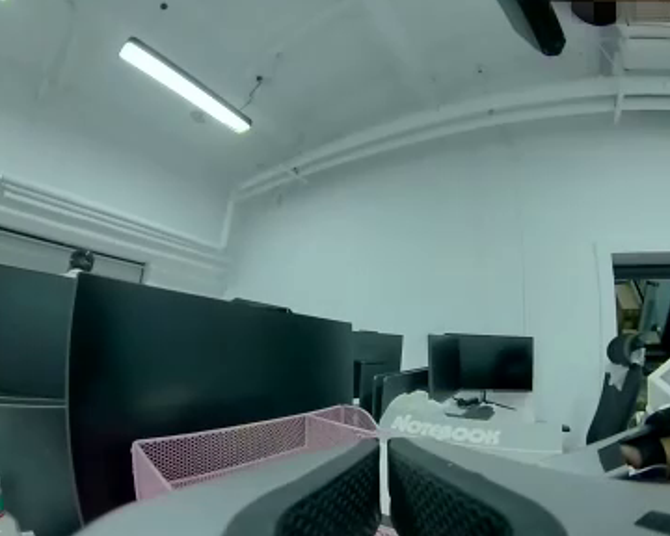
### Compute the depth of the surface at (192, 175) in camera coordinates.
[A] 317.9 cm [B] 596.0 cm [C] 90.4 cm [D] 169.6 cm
[A]

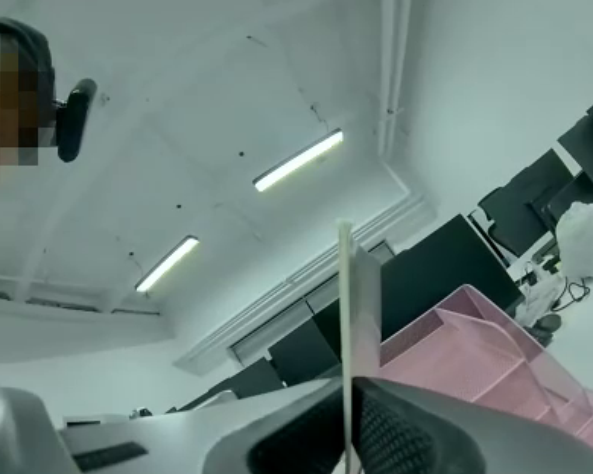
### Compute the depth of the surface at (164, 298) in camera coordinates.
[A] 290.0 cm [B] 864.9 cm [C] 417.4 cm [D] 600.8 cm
[C]

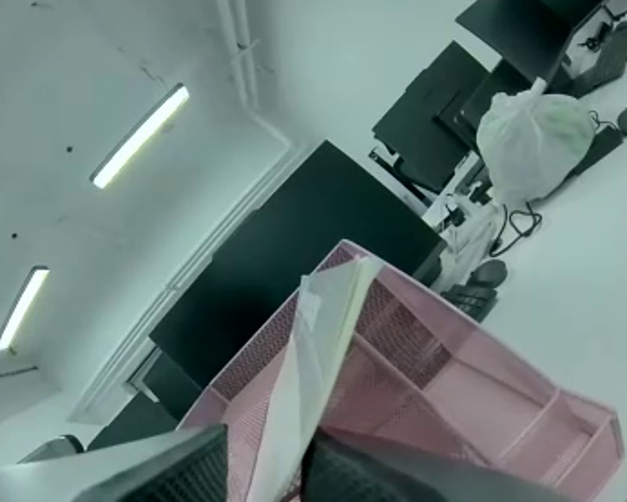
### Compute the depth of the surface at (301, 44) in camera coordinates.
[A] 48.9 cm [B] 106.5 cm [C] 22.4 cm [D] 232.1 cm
[D]

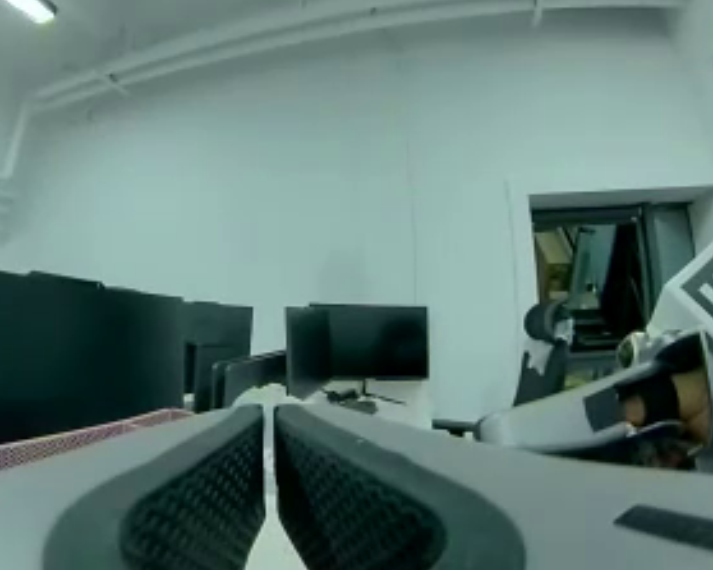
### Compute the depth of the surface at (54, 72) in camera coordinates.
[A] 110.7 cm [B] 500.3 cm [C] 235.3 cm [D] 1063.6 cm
[C]

